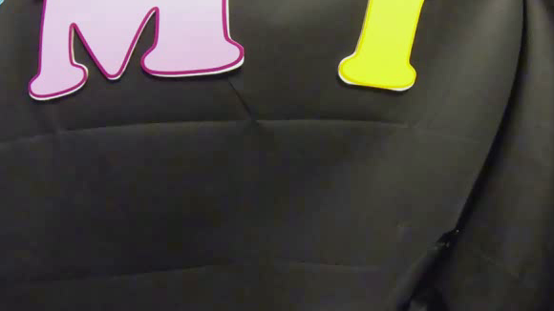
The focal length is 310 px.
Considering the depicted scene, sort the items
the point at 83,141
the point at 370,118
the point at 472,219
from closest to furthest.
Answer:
the point at 83,141 → the point at 370,118 → the point at 472,219

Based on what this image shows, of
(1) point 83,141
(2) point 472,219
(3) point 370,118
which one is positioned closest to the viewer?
(1) point 83,141

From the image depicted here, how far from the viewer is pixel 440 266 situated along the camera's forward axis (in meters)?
0.700

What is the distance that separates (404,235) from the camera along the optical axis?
0.644 metres

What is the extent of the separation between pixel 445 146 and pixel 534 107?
231 mm

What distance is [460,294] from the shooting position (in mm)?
614

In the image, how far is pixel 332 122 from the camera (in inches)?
20.57

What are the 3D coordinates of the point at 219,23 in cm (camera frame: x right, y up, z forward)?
(-8.7, 23.6, 43.2)

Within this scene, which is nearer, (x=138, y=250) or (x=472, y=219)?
(x=138, y=250)

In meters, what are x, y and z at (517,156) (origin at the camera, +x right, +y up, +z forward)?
(0.495, 0.035, 0.520)

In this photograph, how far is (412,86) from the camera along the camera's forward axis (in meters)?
0.517

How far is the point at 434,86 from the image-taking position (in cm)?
52.0

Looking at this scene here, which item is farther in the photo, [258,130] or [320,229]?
[320,229]

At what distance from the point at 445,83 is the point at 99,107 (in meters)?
0.592

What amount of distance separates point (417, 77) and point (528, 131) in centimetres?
27.1

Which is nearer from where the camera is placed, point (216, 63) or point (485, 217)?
point (216, 63)

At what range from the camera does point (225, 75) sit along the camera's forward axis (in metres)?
0.465

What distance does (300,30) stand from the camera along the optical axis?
1.494 ft

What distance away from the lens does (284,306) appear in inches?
26.07

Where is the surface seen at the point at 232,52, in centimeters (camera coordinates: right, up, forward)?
(-6.7, 18.3, 45.4)

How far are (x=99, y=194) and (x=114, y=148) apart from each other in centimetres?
10.0

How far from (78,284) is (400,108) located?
0.770 metres

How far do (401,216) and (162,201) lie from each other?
0.482 meters
